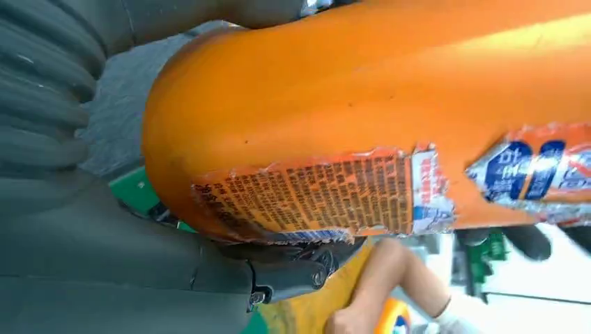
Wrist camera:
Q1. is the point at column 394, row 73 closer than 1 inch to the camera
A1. No

